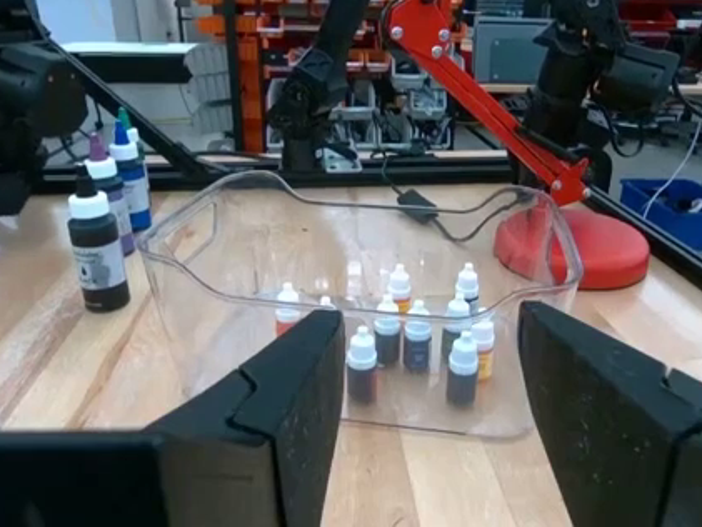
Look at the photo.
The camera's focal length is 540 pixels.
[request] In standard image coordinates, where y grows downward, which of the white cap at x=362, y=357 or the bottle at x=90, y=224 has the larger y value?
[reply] the white cap
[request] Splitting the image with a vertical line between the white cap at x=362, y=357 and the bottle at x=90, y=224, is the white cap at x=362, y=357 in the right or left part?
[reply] right
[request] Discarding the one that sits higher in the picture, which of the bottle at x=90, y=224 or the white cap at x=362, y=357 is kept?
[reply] the white cap
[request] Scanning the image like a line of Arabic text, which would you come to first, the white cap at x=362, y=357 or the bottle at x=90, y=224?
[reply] the white cap
